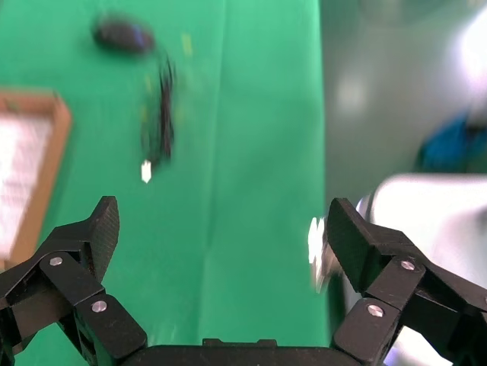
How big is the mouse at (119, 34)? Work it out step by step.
Physical size ≈ 9.6 cm
Endpoints: (94, 29), (154, 42)
Size in the image = √((154 − 94)² + (42 − 29)²) = 61 px
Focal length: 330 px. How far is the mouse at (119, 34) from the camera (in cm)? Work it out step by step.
Depth = focal length × physical size ÷ size in the image = 330 × 9.6 ÷ 61 = 51.9 cm
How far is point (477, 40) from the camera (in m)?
0.505
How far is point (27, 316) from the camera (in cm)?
9.8
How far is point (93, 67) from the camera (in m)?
0.504
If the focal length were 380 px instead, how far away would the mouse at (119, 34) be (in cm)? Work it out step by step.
Depth = focal length × physical size ÷ size in the image = 380 × 9.6 ÷ 61 = 59.8 cm
